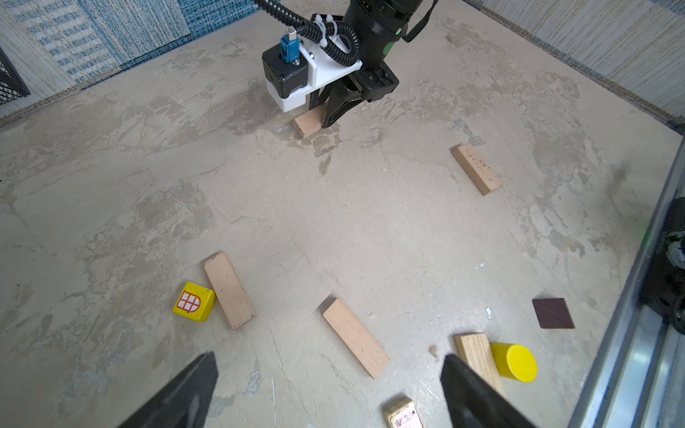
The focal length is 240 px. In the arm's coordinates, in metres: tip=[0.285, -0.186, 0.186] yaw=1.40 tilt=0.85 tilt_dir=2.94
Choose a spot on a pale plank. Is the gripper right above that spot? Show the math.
Pale plank: at (307, 125)
Going straight down, the gripper lands at: (319, 322)
Gap right in the image ≈ -0.021 m
Gap up in the image ≈ 0.232 m
Image right, in the arm's axes = (cos(yaw), sin(yaw)) = (cos(1.40), sin(1.40)) = (0.170, 0.985)
Image up, in the arm's axes = (-sin(yaw), cos(yaw)) = (-0.985, 0.170)
Move = gap right × image right + gap up × image up = -0.021 × (0.170, 0.985) + 0.232 × (-0.985, 0.170) = (-0.232, 0.019) m
Goal = tip + move = (0.285, -0.186) + (-0.232, 0.019) = (0.053, -0.167) m
Length of the move = √((-0.232)² + 0.019²) = 0.233 m
Lined up (within 0.02 m)? 0.233 ≥ 0.02, so no
